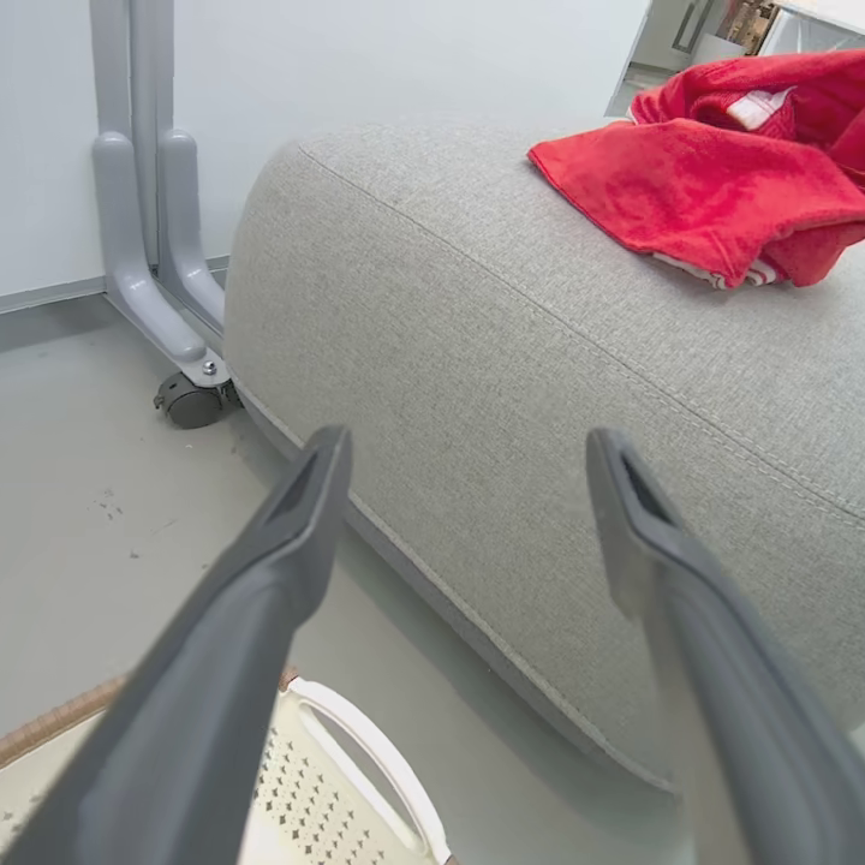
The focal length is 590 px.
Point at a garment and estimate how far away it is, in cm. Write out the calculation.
Pixel: (791, 154)
Edges: (721, 62), (827, 273)
Span in pixels = sqrt((827 - 721)^2 + (273 - 62)^2) = 236 px
Real span: about 15.0 cm
Distance = focal length * real span / span in pixels = 590 * 15.0 / 236 = 37.5 cm
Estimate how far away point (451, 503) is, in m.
0.383
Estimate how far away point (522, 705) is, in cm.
49.5
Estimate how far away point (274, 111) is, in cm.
68.6
